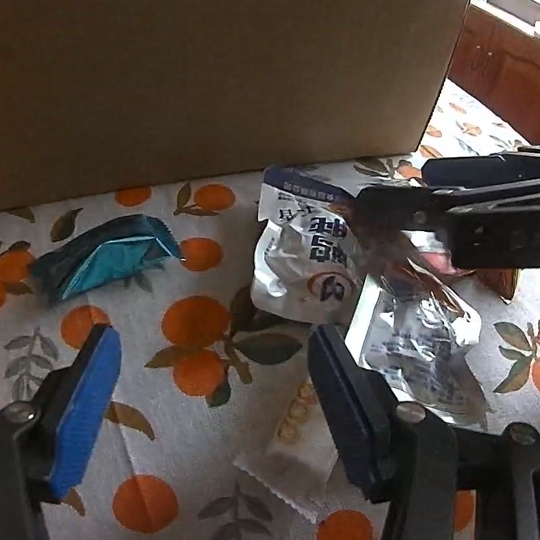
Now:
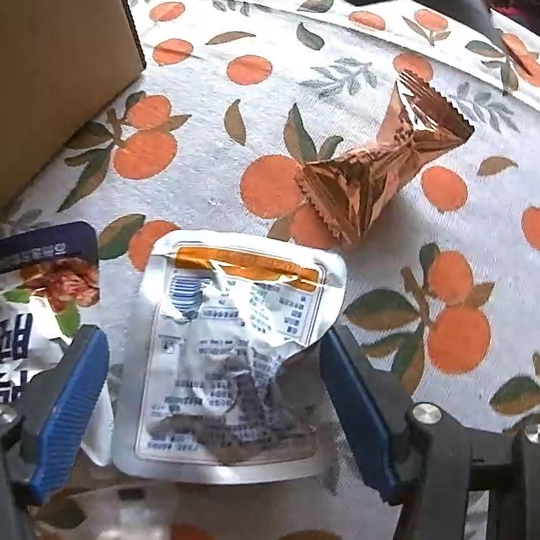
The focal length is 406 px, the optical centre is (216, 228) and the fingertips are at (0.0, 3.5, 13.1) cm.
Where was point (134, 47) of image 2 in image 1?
[420, 134]
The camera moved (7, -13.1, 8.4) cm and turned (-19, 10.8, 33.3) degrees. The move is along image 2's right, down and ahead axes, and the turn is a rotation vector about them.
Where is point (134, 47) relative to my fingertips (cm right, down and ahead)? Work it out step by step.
In image 1: (420, 134)
Lens distortion: too large to triangulate
Depth: about 16.3 cm
Right of the camera: about -3.6 cm
Down from the camera: about -8.0 cm
Offset = (right, down, depth) - fingertips = (-3.6, -8.0, 16.3) - (0.0, 3.5, 13.1) = (-3.6, -11.5, 3.2) cm
Between the fingers? no
